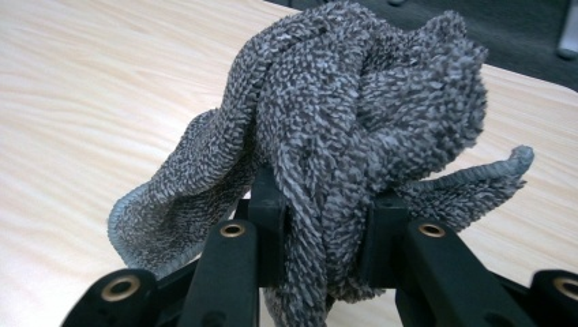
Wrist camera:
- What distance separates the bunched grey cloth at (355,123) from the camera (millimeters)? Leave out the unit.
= 75
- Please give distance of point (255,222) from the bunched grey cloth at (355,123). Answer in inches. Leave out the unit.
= 1.4
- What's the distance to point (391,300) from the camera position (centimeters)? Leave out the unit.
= 19.5
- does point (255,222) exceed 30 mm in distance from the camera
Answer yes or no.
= yes
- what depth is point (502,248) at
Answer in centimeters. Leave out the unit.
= 21.2
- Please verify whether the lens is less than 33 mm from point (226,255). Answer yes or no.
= no
